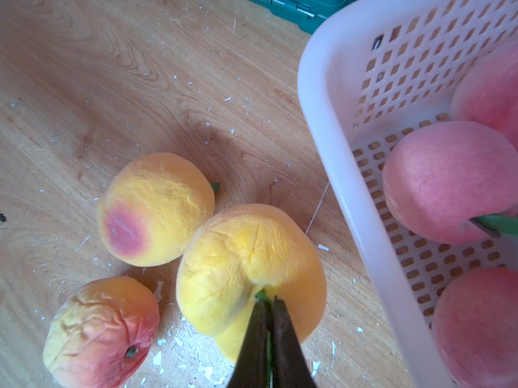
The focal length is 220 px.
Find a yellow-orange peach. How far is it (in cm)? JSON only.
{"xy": [104, 325], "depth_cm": 14.5}
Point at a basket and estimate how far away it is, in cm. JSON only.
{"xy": [389, 57], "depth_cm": 13.3}
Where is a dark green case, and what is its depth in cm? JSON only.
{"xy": [307, 14], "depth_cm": 19.8}
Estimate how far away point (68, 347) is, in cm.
13.9
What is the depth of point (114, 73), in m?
0.242
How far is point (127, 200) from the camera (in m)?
0.136
